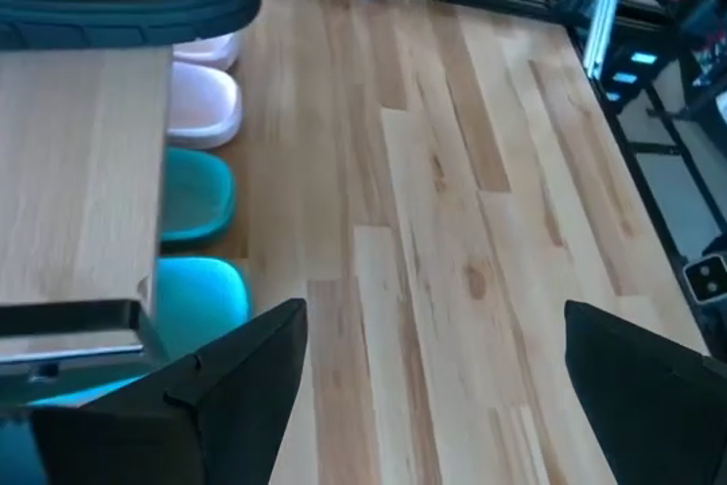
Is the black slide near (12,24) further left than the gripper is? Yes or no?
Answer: Yes.
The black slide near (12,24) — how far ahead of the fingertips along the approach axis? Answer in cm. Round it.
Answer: Something like 12 centimeters.
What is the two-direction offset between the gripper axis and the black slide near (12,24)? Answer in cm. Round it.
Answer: Go 19 centimeters to the left and 8 centimeters up.
